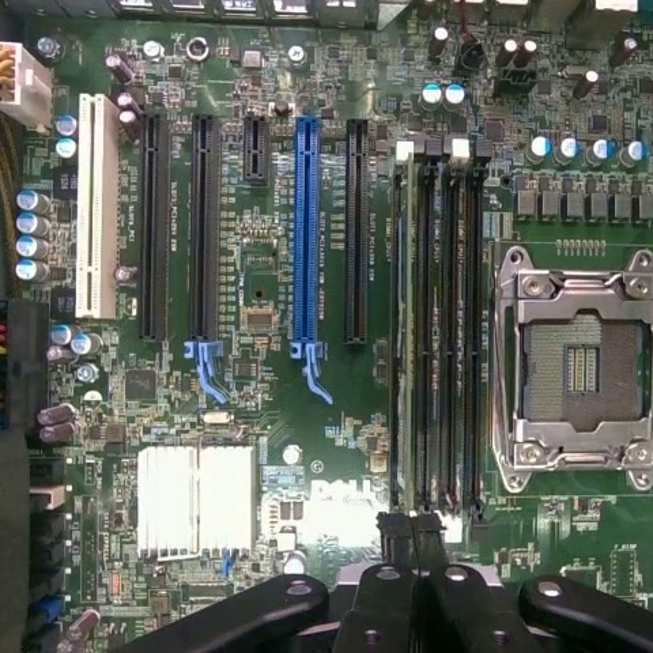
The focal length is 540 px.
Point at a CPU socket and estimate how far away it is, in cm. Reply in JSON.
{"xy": [584, 395], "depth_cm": 22.6}
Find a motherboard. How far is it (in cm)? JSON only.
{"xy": [442, 261], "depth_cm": 22.4}
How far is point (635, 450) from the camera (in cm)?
22.5
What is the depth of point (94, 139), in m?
0.205
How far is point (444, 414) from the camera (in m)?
0.223
